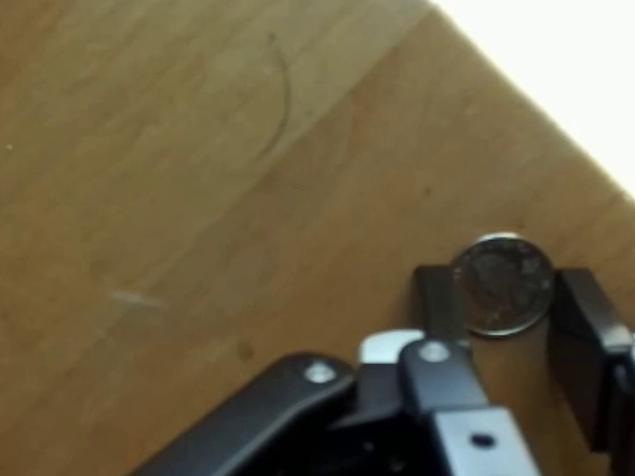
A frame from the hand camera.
Work out how far the coin seen at (x=505, y=285) is from the camera's viewpoint. Give it in mm. Digits only. 168
Please identify which of the spot at pixel (x=600, y=464) and the spot at pixel (x=441, y=184) is nearest the camera. spot at pixel (x=600, y=464)
Checking: how far is the coin seen at (x=505, y=285) from the spot at pixel (x=524, y=56)? Give it in mm. Digits only. 49
